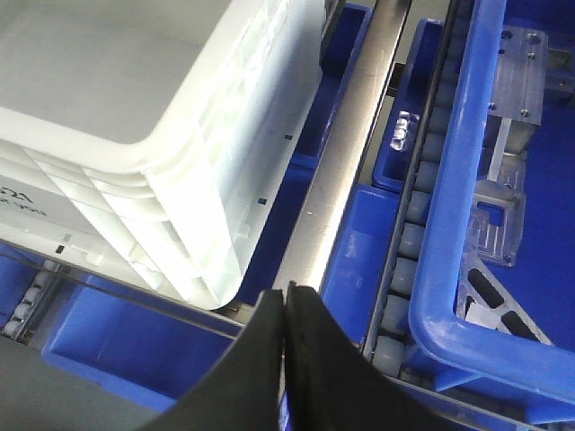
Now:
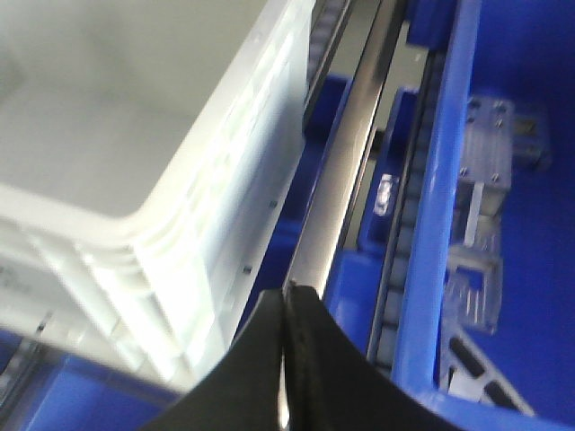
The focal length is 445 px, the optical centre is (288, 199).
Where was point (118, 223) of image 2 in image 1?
[128, 148]
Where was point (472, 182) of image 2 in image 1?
[499, 117]
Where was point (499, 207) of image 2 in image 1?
[526, 143]
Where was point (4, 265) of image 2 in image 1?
[19, 190]
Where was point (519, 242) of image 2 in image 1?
[542, 181]
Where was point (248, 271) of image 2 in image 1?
[263, 202]
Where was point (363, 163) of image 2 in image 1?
[381, 97]
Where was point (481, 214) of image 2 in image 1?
[506, 149]
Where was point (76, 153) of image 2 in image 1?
[88, 78]
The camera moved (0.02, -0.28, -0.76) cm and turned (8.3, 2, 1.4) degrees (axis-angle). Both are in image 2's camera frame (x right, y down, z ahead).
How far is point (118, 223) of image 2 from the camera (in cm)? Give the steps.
Match in image 1: (128, 148)
Lens distortion: small
Without the rotation = (128, 148) rotated by (-8.3, -2, -1.4) degrees = (111, 217)
Parallax in x = 111 - 118 = -7 px, too small to triangulate
Estimated depth ≈ 19.1 cm
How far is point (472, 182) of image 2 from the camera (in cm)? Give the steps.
Match in image 1: (499, 117)
Lens distortion: small
Without the rotation = (499, 117) rotated by (-8.3, -2, -1.4) degrees = (476, 178)
Parallax in x = 476 - 472 = 4 px, too small to triangulate
Estimated depth ≈ 44.1 cm
